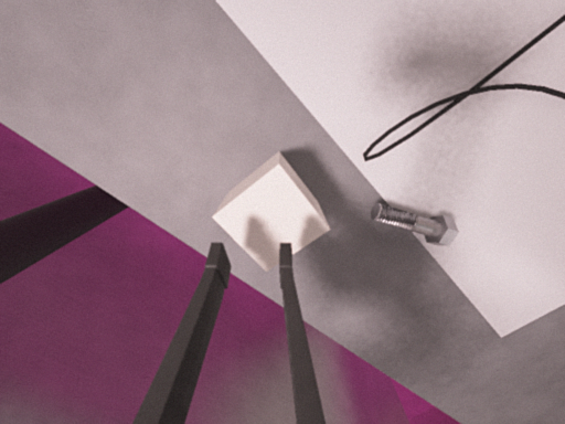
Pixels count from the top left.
**Question:** Give an estimate of the distance between the cube near <272, 212> and the bolt near <434, 229>.
[A] 214 millimeters
[B] 103 millimeters
[C] 149 millimeters
**Answer:** C

**Question:** Range to the bolt near <434, 229>?
[A] 203 millimeters
[B] 107 millimeters
[C] 384 millimeters
[D] 57 millimeters
**Answer:** A

**Question:** Of the cube near <272, 212> and the spot at <355, 382>, which sits deeper in the scene?
[A] the spot at <355, 382>
[B] the cube near <272, 212>
**Answer:** A

**Question:** please estimate depth for the spot at <237, 368>
[A] 664 millimeters
[B] 427 millimeters
**Answer:** B

**Question:** The spot at <234, 337> or the spot at <392, 261>, which one's closer?
[A] the spot at <234, 337>
[B] the spot at <392, 261>
**Answer:** B

